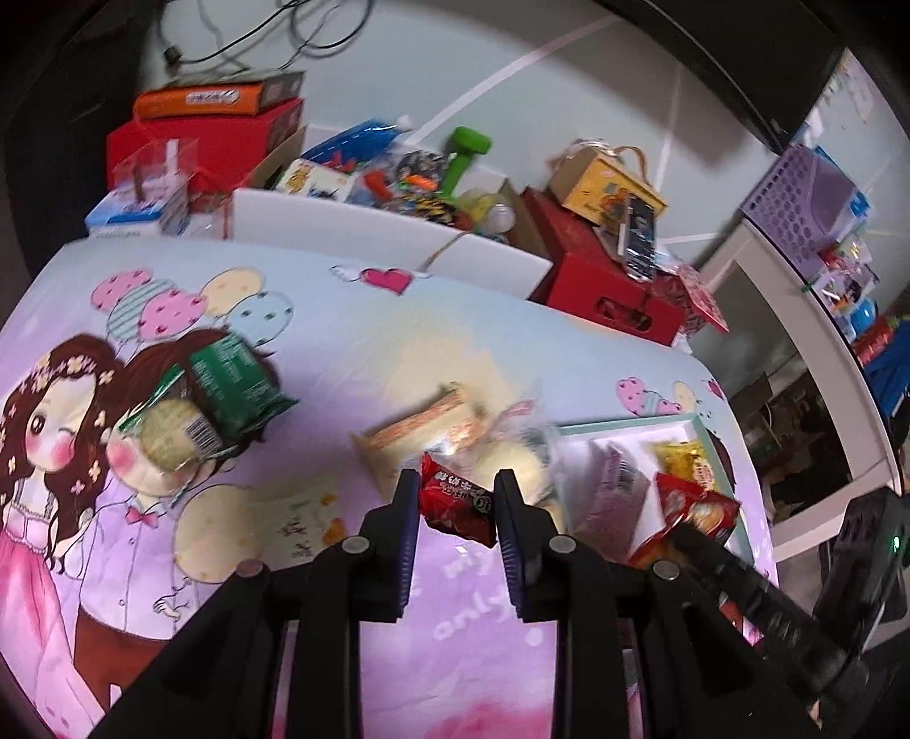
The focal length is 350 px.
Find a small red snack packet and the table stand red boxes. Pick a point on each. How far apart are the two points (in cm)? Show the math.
Small red snack packet: pixel (455, 503), depth ≈ 11.8 cm
Table stand red boxes: pixel (603, 285), depth ≈ 50.7 cm
Gap across the image ≈ 31.9 cm
Depth gap = 50.7 - 11.8 = 38.9 cm
Straight-line distance = √(gap across the image² + depth gap²) = √(31.9² + 38.9²) = 50.3 cm
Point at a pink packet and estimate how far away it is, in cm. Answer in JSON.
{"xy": [612, 495], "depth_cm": 26.1}
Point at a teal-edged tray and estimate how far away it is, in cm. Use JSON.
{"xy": [626, 427], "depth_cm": 33.9}
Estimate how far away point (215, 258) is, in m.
0.28
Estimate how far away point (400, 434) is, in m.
0.22
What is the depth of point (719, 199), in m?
0.60
